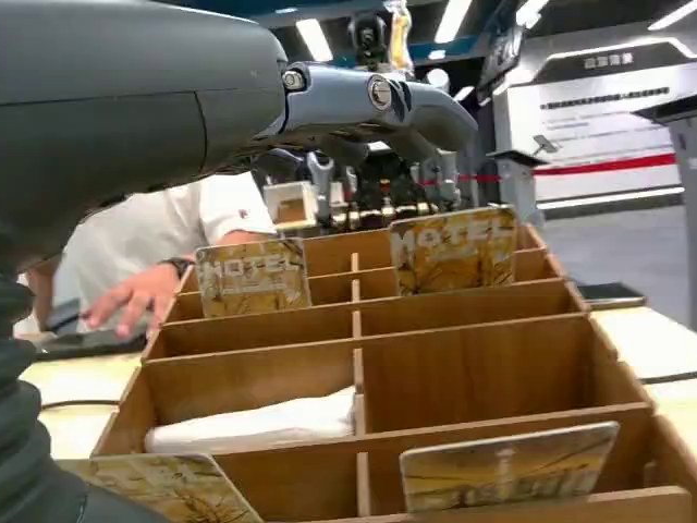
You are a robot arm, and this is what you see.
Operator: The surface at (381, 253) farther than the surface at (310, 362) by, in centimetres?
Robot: 6.0 centimetres.
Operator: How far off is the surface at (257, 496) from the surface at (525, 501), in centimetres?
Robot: 8.9 centimetres.
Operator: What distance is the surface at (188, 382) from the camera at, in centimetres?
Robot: 20.6 centimetres.
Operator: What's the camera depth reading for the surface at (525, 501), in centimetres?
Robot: 13.2 centimetres.
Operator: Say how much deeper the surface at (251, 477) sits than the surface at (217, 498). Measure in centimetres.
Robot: 3.7 centimetres.
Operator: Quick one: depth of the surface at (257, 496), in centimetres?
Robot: 16.4 centimetres.
